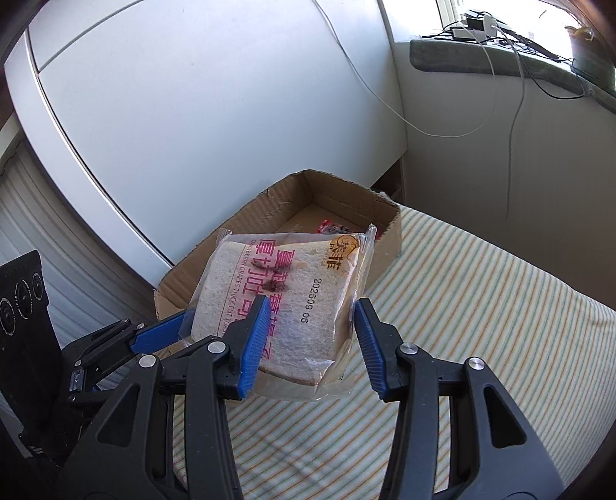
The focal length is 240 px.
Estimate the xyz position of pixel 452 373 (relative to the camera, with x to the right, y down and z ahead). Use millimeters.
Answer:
(50, 46, 63)

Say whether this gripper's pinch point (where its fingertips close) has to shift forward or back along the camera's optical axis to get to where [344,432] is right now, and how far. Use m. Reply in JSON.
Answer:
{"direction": "forward", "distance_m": 0.021}

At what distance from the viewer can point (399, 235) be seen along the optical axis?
0.743 ft

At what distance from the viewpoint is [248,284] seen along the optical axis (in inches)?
5.35

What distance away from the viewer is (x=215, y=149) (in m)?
0.274

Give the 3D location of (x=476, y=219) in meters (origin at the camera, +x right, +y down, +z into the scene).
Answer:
(0.468, -0.064, 0.544)

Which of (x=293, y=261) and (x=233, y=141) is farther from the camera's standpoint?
(x=233, y=141)

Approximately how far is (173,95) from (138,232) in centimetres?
17.2

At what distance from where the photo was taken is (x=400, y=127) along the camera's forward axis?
536 millimetres

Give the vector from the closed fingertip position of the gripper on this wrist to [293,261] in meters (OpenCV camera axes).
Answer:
(-0.010, -0.026, 0.000)

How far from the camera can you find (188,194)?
0.895 feet

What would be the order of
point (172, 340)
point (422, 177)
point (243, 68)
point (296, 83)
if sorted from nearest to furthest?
point (172, 340)
point (243, 68)
point (296, 83)
point (422, 177)

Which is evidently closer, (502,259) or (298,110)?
(502,259)

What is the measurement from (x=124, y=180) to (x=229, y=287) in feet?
0.662

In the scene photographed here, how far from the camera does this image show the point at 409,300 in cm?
21.5

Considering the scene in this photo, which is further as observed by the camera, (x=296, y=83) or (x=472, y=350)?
(x=296, y=83)

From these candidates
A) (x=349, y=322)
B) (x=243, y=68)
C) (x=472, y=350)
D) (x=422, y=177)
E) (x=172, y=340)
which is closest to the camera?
(x=349, y=322)

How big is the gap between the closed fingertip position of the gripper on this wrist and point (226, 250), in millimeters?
72

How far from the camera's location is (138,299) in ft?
1.247

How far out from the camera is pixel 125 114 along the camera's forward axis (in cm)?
17.3

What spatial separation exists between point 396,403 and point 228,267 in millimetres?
172

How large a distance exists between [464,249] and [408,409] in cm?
23.3

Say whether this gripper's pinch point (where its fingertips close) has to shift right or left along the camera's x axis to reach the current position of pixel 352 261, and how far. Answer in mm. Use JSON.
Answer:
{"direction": "right", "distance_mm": 20}

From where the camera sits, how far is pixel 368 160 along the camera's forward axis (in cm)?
50.2

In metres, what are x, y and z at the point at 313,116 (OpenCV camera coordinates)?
(0.008, -0.209, 0.355)

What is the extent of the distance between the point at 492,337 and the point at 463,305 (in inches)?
1.81

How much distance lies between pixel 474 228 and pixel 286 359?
67.8 cm
